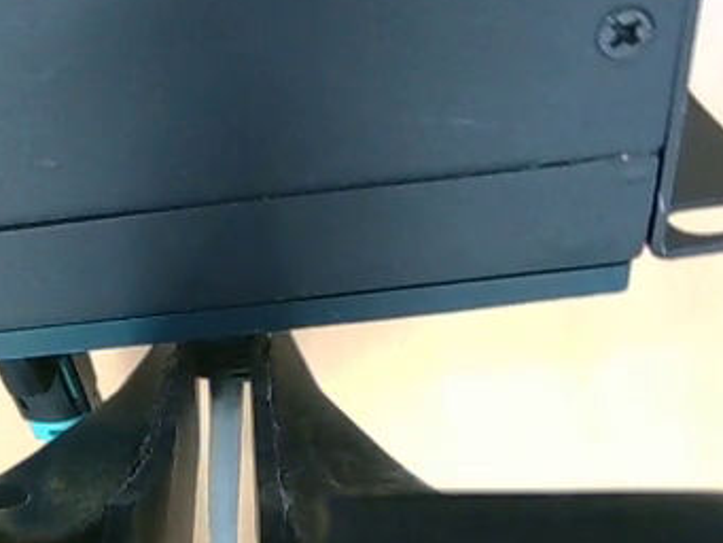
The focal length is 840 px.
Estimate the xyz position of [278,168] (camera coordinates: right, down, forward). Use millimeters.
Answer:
(-10, -12, 99)

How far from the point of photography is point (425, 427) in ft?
0.61

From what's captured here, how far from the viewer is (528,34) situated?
93 millimetres

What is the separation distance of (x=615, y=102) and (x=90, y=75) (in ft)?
0.20

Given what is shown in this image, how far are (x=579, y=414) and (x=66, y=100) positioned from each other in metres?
0.14

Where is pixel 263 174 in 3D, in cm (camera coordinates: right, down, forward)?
(-1.2, -1.2, 9.9)

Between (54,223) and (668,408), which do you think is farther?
(668,408)

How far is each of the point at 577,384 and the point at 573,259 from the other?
0.257 feet

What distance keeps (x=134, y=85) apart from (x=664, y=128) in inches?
2.41

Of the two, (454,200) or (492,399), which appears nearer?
(454,200)

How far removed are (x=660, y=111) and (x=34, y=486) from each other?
79 mm

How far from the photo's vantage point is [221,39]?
0.09 metres

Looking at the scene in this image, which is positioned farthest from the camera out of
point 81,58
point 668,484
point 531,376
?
point 668,484

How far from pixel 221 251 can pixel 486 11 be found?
4.2 centimetres

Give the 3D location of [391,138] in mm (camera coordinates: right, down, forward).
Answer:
(3, -15, 98)

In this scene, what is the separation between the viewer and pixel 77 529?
0.131 feet

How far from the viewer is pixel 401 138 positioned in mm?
99

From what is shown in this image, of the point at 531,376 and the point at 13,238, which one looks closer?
the point at 13,238

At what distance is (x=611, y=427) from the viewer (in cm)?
19.1

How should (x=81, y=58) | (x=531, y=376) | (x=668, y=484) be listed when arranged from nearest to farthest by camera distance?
(x=81, y=58) < (x=531, y=376) < (x=668, y=484)

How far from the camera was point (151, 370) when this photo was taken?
11.1 cm

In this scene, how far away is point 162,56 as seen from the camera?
89 millimetres

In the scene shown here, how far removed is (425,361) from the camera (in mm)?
174
